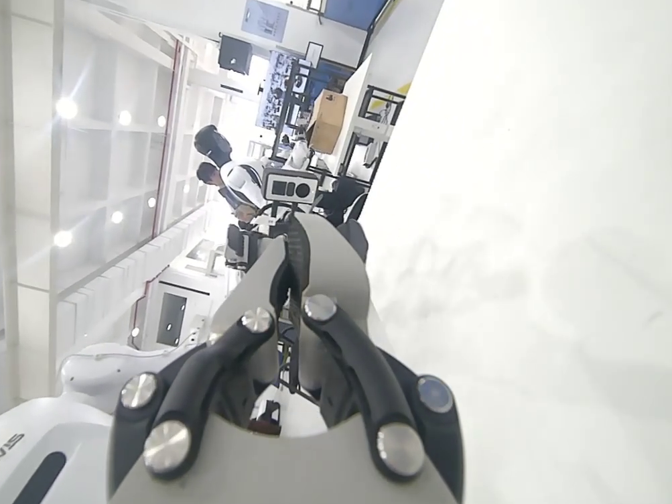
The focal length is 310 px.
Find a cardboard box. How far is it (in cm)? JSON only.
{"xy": [327, 117], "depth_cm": 160.8}
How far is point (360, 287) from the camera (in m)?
0.099
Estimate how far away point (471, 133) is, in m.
0.345
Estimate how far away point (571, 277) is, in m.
0.189
